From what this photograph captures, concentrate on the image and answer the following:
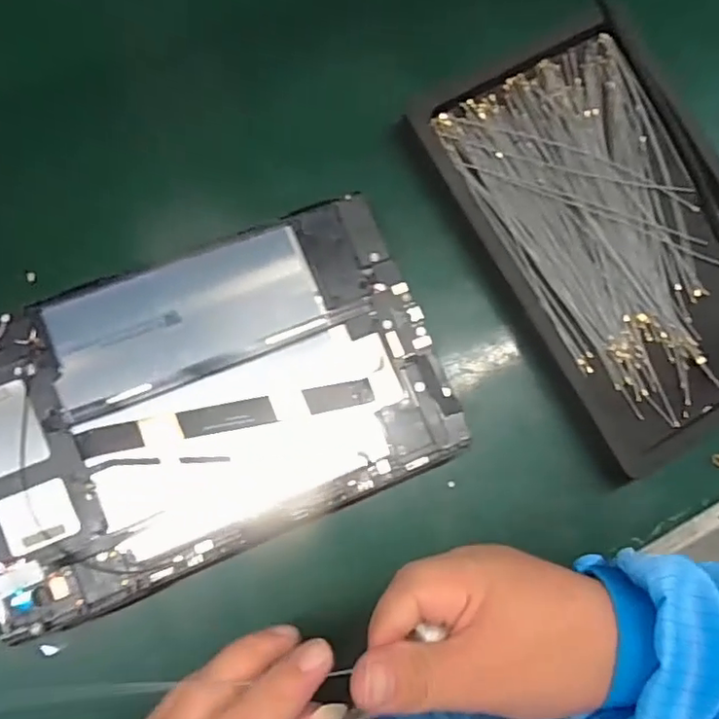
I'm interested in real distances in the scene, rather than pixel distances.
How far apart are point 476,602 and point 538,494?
128 millimetres

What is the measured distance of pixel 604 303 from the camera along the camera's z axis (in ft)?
1.104

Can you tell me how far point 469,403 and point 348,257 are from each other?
0.104 m

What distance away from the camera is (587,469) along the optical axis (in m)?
0.322

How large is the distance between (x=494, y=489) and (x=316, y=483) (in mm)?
100

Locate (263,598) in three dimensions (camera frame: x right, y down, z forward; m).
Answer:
(-0.052, 0.130, 0.314)

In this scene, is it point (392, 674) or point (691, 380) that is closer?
point (392, 674)

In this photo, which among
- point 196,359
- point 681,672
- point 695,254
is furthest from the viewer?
point 695,254

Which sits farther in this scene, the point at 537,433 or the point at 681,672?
the point at 537,433

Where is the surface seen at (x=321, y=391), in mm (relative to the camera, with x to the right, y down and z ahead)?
(-19, 18, 308)

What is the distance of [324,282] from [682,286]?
0.211 metres

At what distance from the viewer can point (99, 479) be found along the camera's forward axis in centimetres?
29.8

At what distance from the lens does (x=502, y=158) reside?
35.6 centimetres

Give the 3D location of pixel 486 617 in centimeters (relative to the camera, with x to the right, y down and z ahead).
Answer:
(4.6, 9.4, 20.3)

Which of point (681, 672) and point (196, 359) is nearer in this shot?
point (681, 672)

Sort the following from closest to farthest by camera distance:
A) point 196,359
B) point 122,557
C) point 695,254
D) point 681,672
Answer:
point 681,672
point 122,557
point 196,359
point 695,254

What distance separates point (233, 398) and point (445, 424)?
0.356 feet

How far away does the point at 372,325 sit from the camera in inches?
12.44

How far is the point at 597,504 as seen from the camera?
12.70 inches

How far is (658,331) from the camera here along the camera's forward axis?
1.096 feet

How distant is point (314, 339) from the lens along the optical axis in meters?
0.315

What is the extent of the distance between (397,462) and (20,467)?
0.592 ft

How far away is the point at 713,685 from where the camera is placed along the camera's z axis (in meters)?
0.185
